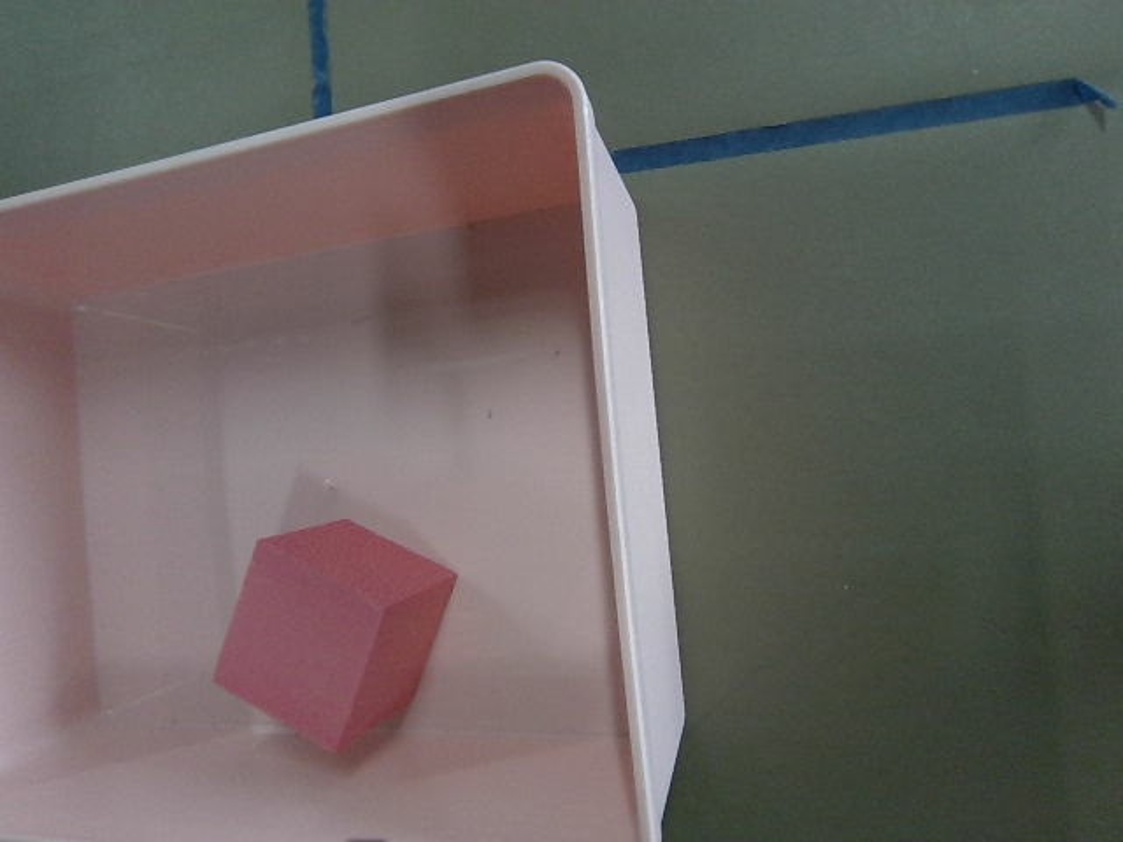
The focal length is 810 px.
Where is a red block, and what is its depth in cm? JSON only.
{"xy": [332, 632], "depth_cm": 30.5}
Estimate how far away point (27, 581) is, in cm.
39.2
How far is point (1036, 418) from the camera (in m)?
0.292
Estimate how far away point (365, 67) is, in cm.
37.6
